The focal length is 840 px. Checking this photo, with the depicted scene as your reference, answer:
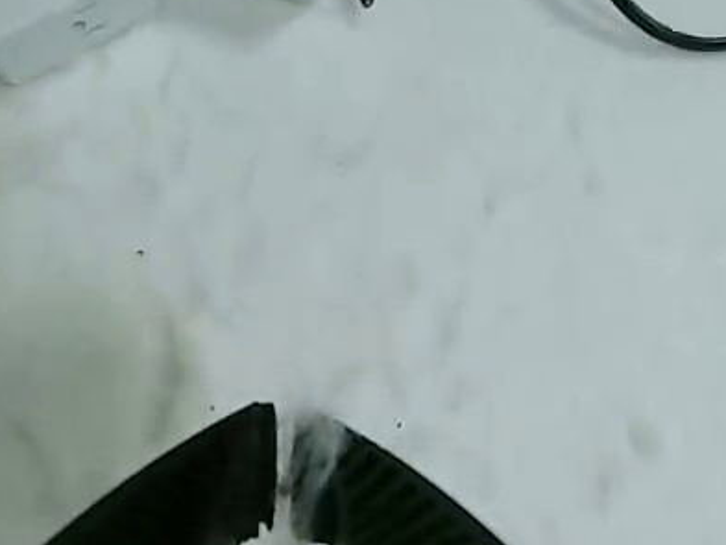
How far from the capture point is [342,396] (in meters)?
0.214

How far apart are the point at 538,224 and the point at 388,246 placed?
1.66 inches

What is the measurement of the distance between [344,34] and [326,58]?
0.033 ft

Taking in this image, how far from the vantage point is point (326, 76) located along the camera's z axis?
248 millimetres

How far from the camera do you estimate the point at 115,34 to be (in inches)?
9.75

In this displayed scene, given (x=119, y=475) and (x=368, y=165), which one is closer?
(x=119, y=475)

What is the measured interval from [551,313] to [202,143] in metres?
0.107

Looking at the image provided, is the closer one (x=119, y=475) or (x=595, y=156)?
(x=119, y=475)

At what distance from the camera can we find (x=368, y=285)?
0.226 meters

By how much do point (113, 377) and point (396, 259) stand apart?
81 millimetres

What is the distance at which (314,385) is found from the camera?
215 mm

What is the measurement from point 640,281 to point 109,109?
0.155 metres

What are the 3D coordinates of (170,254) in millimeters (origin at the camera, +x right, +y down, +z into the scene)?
(-52, -5, 224)

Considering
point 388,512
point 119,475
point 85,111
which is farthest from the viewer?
point 85,111

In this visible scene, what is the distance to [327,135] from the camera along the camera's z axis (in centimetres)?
24.1

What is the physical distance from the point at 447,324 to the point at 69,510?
107 millimetres

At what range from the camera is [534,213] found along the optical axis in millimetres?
238

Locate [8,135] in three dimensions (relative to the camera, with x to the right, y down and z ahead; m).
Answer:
(-0.100, -0.038, 0.233)

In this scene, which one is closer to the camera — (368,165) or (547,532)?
(547,532)

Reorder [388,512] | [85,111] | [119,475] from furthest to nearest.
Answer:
[85,111] > [119,475] > [388,512]

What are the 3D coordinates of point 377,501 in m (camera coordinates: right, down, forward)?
(0.002, 0.032, 0.115)

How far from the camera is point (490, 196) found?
239 millimetres

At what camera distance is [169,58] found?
0.809ft
